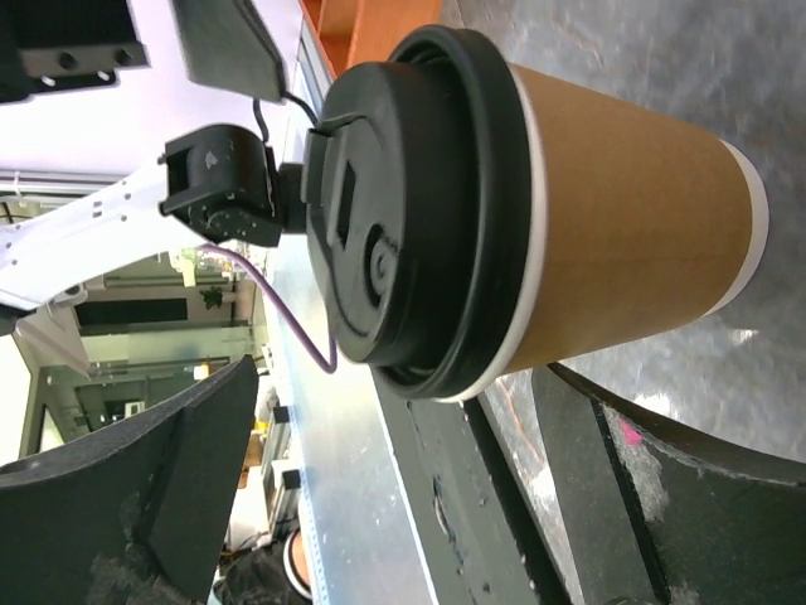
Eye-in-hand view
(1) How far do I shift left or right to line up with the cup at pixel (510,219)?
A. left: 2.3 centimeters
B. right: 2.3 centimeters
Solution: B. right: 2.3 centimeters
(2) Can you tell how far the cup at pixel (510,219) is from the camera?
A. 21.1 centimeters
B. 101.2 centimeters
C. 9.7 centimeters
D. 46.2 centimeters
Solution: C. 9.7 centimeters
